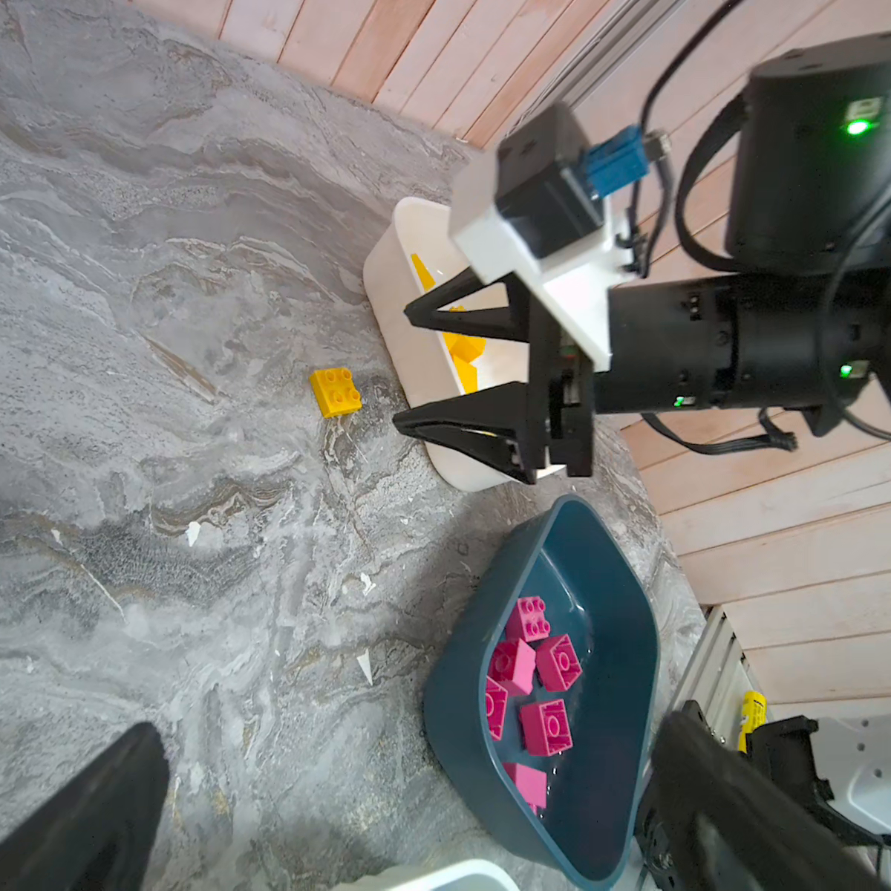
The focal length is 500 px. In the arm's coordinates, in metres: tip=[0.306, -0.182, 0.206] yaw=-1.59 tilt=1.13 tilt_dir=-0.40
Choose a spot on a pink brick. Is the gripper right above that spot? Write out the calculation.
Pink brick: pixel (558, 666)
Going straight down, the gripper lands at: (135, 765)
Gap right in the image: about 0.295 m
Gap up in the image: about 0.066 m
Image right, in the arm's axes = (cos(yaw), sin(yaw)) = (cos(-1.59), sin(-1.59)) = (-0.019, -1.000)
Image up, in the arm's axes = (-sin(yaw), cos(yaw)) = (1.000, -0.019)
Move = gap right * image right + gap up * image up = 0.295 * (-0.019, -1.000) + 0.066 * (1.000, -0.019) = (0.060, -0.296) m
New position = tip + move = (0.306, -0.182) + (0.060, -0.296) = (0.366, -0.478) m
Distance to move = sqrt(0.060^2 + (-0.296)^2) = 0.302 m
Lined up (within 0.02 m)? 0.302 >= 0.02, so no
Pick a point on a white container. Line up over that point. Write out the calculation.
White container: pixel (425, 369)
Going straight down, the gripper lands at: (135, 765)
Gap right in the image: about 0.138 m
Gap up in the image: about 0.255 m
Image right, in the arm's axes = (cos(yaw), sin(yaw)) = (cos(-1.59), sin(-1.59)) = (-0.019, -1.000)
Image up, in the arm's axes = (-sin(yaw), cos(yaw)) = (1.000, -0.019)
Move = gap right * image right + gap up * image up = 0.138 * (-0.019, -1.000) + 0.255 * (1.000, -0.019) = (0.252, -0.143) m
New position = tip + move = (0.306, -0.182) + (0.252, -0.143) = (0.558, -0.325) m
Distance to move = sqrt(0.252^2 + (-0.143)^2) = 0.290 m
Lined up to begin with (within 0.02 m)? 0.290 >= 0.02, so no
